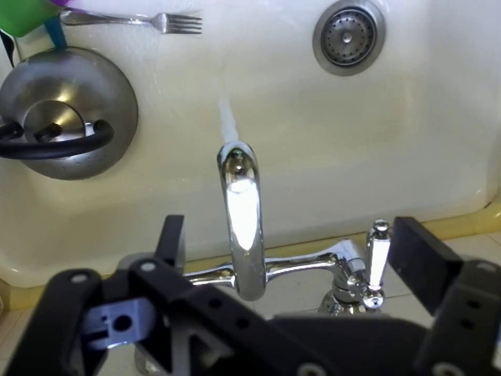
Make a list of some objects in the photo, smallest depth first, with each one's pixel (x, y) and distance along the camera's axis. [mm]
- chrome faucet: [357, 288], 339 mm
- metal fork: [165, 23], 562 mm
- metal sink drain strainer: [349, 36], 589 mm

